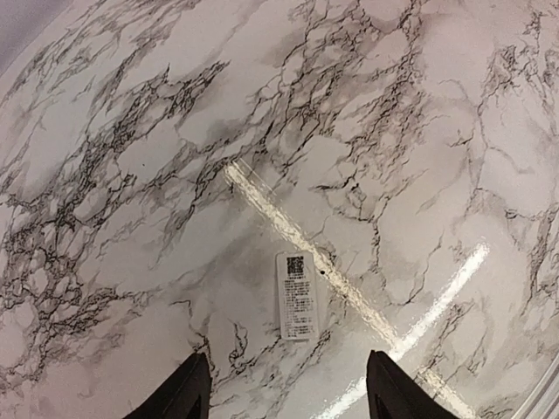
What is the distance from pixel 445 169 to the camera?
196 millimetres

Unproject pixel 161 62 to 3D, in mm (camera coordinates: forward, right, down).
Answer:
(232, -114, -142)

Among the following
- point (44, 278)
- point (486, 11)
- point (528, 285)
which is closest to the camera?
point (528, 285)

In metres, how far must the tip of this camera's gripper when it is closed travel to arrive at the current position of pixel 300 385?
0.100

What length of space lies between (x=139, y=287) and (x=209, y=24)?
0.796ft

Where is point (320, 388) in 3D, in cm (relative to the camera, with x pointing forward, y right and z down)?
(17.2, 2.4, 11.5)

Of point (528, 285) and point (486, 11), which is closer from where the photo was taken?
point (528, 285)

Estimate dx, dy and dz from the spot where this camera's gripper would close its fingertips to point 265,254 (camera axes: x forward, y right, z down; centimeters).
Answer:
(9.9, -1.4, -2.8)

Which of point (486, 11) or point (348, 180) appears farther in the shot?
point (486, 11)

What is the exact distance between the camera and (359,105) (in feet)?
0.689

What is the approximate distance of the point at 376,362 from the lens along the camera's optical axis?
84 millimetres

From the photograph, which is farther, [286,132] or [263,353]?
[286,132]

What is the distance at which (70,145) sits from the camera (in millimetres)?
222

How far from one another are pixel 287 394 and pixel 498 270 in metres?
0.176

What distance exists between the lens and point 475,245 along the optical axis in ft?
0.604

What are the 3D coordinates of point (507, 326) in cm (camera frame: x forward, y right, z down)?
(17.0, 16.9, 8.4)

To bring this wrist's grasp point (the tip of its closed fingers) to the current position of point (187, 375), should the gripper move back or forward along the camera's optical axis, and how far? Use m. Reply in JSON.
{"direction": "back", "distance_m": 0.018}

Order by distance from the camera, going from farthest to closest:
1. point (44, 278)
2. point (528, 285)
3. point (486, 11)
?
point (486, 11), point (44, 278), point (528, 285)

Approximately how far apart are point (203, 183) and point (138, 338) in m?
0.124

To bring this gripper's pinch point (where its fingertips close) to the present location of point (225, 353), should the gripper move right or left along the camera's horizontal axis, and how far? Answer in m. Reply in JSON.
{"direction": "left", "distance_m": 0.041}

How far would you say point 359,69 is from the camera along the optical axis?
21.7 cm

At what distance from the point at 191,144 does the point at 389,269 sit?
16.8 centimetres

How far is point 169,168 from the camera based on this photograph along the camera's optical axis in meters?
0.209

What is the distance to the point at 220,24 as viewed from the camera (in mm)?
236

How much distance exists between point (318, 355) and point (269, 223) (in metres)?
0.094

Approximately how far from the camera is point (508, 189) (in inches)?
7.49

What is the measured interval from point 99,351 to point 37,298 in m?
0.084
